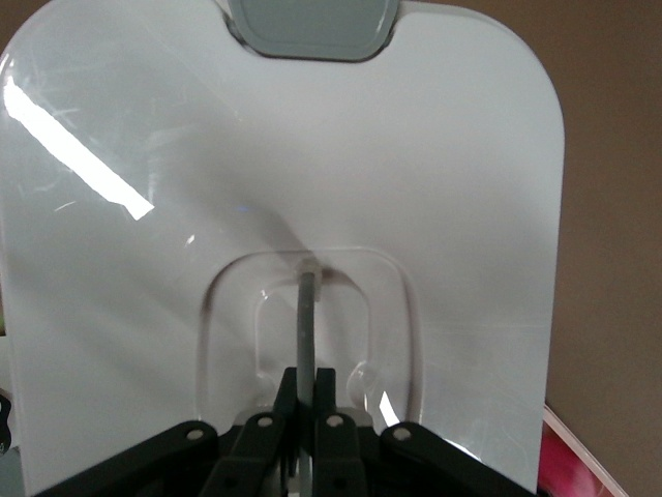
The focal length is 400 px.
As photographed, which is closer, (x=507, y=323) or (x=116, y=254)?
(x=116, y=254)

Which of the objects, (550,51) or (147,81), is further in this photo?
(550,51)

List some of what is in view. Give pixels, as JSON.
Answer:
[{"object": "clear handle", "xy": [306, 322]}]

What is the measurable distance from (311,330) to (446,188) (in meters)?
0.081

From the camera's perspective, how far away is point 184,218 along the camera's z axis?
156 mm

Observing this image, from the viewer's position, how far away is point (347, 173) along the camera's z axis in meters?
0.160

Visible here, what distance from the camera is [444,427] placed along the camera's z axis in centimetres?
18.7

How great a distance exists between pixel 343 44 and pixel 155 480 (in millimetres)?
149

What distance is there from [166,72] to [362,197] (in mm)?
86

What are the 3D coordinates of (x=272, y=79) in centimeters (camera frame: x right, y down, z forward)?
(-2.3, -6.5, 14.8)

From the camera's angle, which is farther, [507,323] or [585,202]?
[585,202]

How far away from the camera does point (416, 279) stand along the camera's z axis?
0.174 m

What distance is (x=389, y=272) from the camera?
17.2 centimetres

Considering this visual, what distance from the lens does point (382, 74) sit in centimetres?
15.4

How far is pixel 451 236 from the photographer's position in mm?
172

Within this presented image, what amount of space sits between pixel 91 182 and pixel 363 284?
0.368 feet

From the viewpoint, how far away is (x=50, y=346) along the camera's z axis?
0.156 metres

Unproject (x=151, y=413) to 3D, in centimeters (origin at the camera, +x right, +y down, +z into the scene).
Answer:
(-7.7, 6.7, 16.7)
